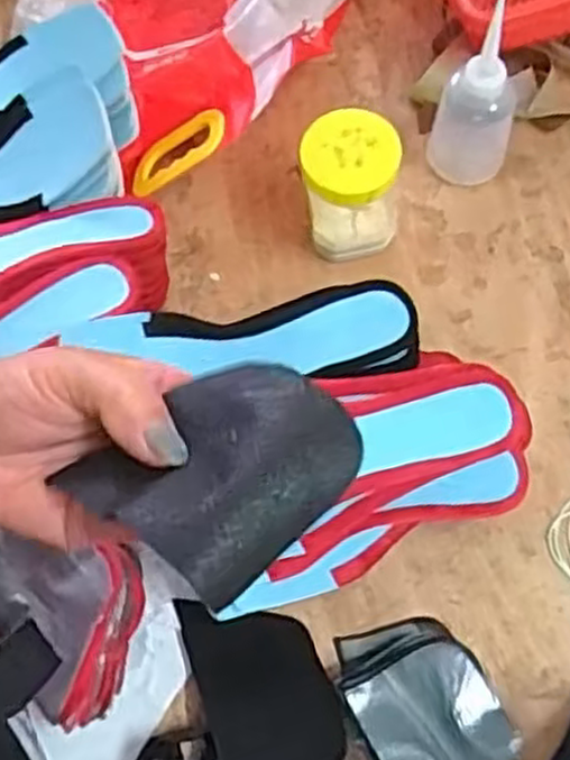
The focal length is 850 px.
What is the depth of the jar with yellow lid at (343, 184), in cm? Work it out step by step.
Opposite edges: (350, 107), (350, 259)
Real span ≈ 11.6 cm
Span in pixels = 259 − 107 = 152 px
Distance from the camera = focal length × real span / span in pixels = 850 × 11.6 / 152 = 64.9 cm
